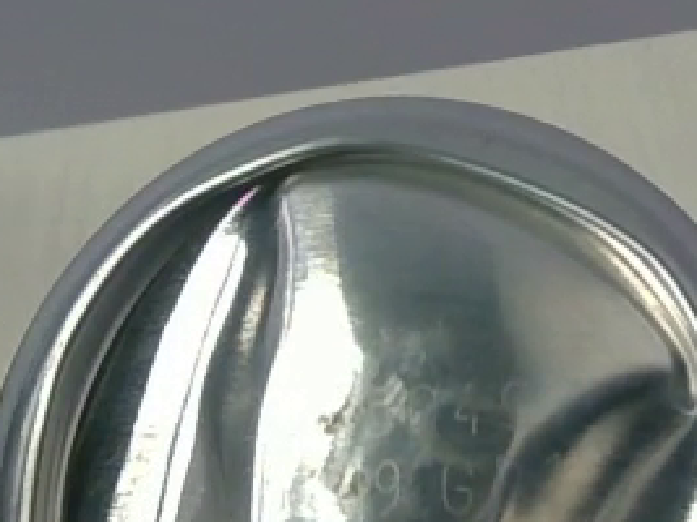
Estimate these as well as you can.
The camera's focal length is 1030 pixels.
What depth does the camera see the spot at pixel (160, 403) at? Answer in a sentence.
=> It's 3.3 inches away.
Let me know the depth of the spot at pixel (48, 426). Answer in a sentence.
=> The depth is 3.4 inches.
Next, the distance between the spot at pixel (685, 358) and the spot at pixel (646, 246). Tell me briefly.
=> approx 0.4 inches
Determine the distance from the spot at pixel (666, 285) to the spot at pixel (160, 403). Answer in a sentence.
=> My estimate is 1.6 inches.
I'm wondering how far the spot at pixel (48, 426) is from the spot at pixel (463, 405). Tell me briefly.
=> approx 1.3 inches
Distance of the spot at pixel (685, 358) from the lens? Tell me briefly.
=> 3.2 inches from the camera.
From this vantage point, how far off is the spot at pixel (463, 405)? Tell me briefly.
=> Maybe 3.1 inches.
